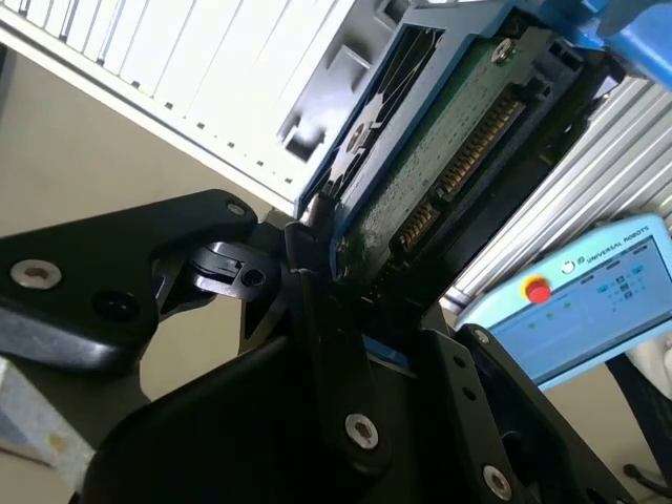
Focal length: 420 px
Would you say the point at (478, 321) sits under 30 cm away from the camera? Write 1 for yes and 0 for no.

0

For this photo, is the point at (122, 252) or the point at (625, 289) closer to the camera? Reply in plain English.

The point at (122, 252) is closer to the camera.

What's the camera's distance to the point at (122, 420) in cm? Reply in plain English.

Close to 6.0 cm.

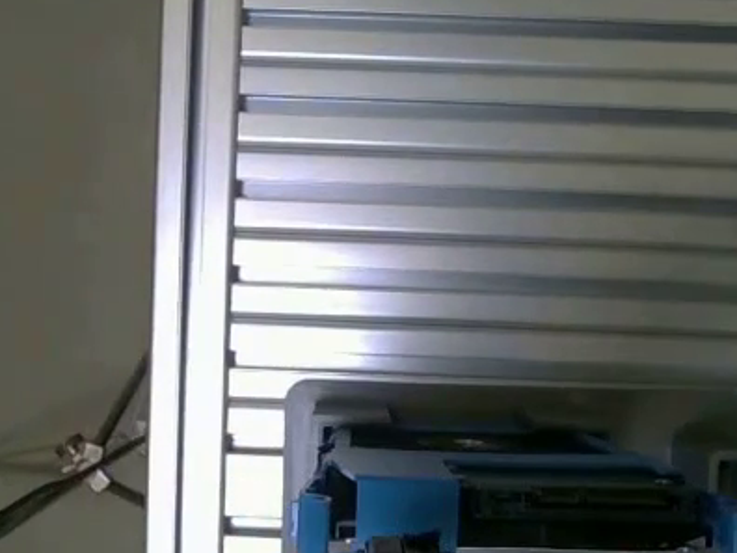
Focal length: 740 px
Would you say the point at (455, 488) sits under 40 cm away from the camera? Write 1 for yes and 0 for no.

1

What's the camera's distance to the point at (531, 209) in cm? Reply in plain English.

Close to 35.0 cm.

